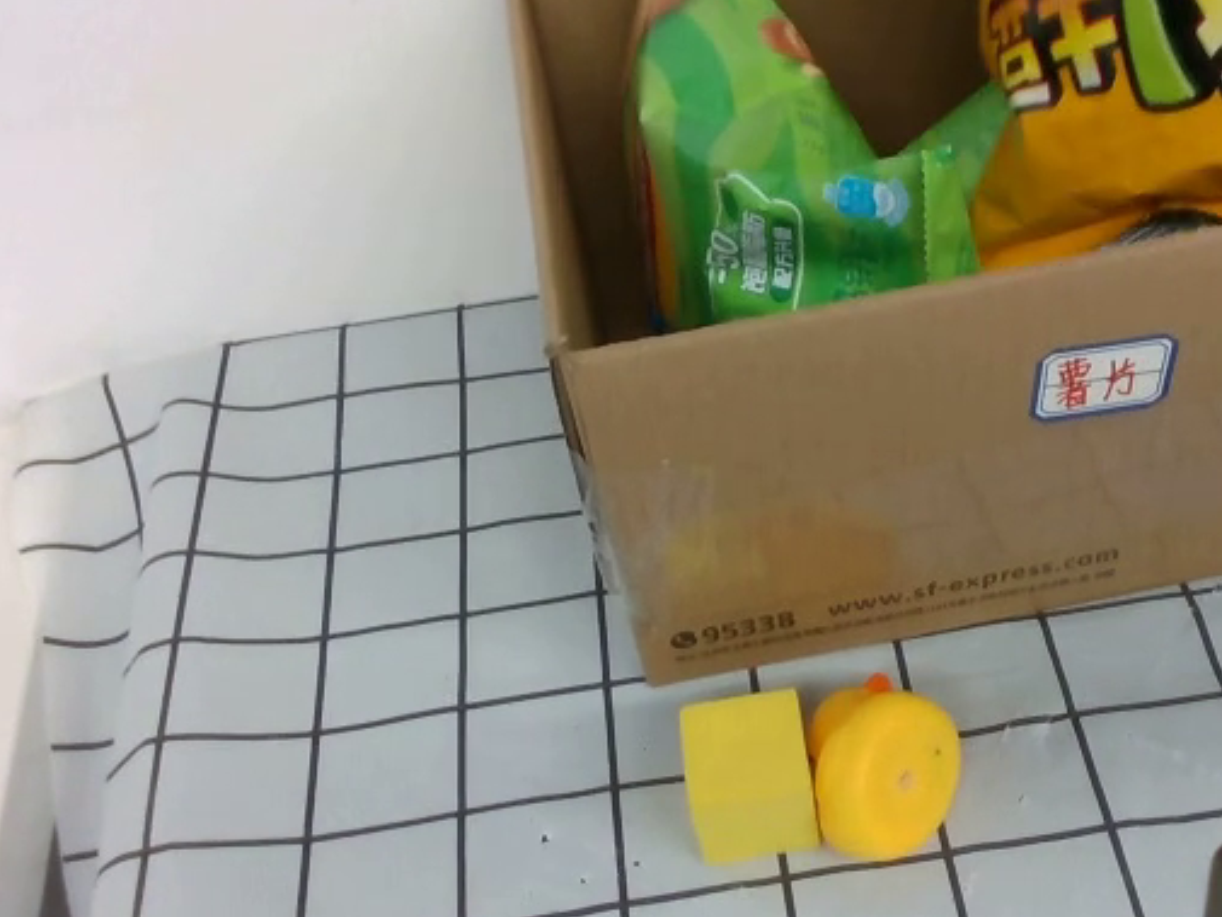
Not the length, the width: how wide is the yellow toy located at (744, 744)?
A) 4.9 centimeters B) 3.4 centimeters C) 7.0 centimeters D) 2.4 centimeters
B)
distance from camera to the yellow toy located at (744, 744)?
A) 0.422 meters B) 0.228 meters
A)
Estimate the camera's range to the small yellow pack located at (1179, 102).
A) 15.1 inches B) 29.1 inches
A)
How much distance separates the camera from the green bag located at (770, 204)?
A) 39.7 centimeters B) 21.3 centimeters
A)
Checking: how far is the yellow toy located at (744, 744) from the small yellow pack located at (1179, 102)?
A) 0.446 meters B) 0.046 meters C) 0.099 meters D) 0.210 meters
D)
